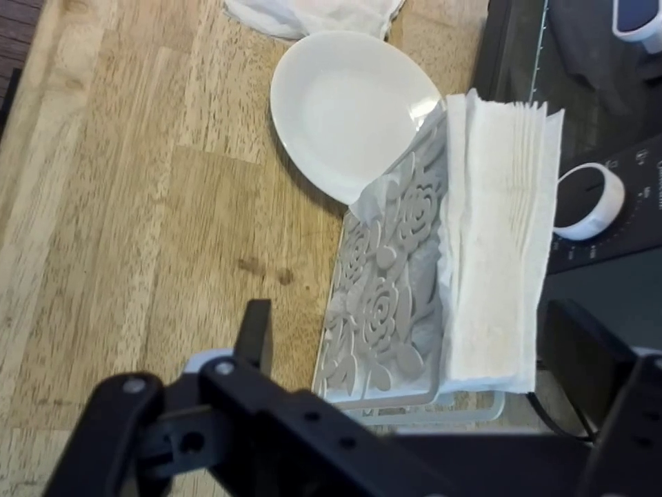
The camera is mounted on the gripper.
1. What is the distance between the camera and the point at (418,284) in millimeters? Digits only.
249
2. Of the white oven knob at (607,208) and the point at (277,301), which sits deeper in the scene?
point at (277,301)
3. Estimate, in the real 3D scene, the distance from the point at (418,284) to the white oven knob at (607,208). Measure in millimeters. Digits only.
103
